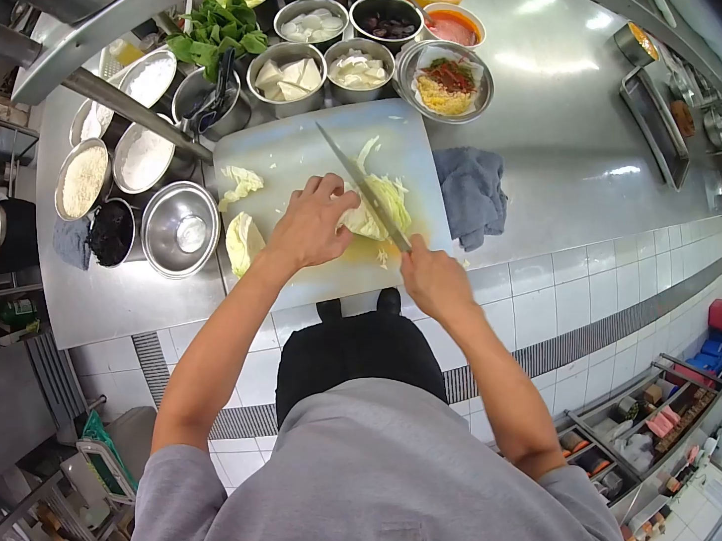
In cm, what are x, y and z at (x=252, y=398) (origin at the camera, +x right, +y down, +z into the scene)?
(-56.3, 66.3, 141.8)

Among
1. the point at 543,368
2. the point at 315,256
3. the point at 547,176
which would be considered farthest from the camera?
the point at 543,368

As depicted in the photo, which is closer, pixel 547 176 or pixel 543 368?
pixel 547 176

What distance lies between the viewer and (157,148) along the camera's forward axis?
1.583ft

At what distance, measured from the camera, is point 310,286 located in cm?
53.3

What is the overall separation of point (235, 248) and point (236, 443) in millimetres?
1458

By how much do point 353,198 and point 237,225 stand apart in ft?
0.638

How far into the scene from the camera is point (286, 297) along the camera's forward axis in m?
0.539

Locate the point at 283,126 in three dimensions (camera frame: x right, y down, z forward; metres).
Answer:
(-0.137, -0.266, 0.501)

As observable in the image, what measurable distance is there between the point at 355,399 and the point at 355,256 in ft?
0.801

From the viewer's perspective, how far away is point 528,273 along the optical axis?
144.7 cm

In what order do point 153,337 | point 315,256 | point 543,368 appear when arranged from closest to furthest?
point 315,256, point 153,337, point 543,368

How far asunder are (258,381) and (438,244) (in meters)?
1.201

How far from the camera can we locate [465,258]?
564 millimetres

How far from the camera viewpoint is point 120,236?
16.71 inches

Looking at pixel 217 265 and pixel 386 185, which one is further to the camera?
pixel 217 265

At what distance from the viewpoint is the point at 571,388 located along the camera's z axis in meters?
1.507

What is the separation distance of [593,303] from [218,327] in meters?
2.065

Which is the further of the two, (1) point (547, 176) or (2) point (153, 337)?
(2) point (153, 337)

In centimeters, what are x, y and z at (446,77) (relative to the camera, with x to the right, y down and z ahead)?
(16.0, -35.3, 45.8)

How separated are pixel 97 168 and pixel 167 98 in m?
0.197

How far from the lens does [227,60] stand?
37.1cm

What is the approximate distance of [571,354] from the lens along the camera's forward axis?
1.566 m
